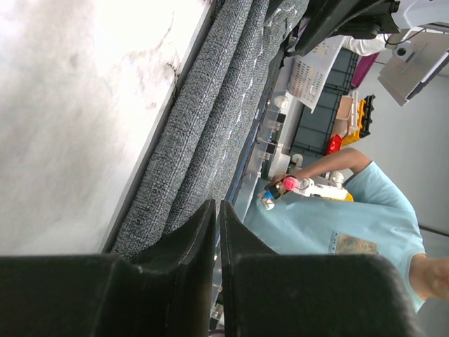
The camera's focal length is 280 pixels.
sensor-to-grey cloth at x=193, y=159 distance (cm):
11.3
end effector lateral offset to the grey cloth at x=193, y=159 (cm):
left: 0.7
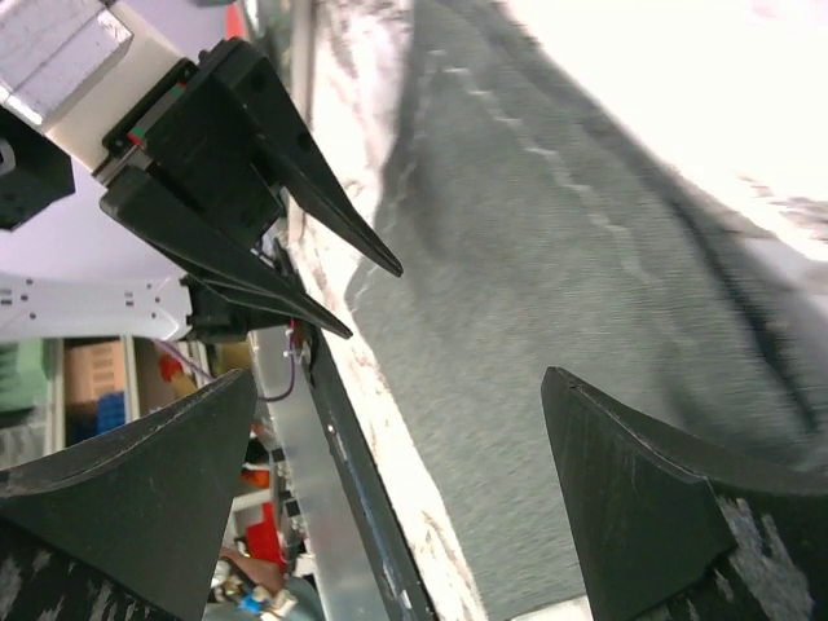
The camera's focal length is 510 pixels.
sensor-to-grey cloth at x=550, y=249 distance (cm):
20.6
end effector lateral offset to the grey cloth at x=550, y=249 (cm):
right: 6.1
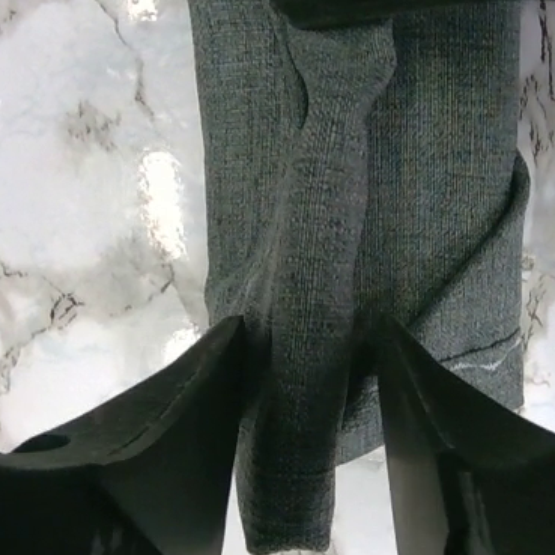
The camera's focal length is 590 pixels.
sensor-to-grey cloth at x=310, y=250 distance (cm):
13.9
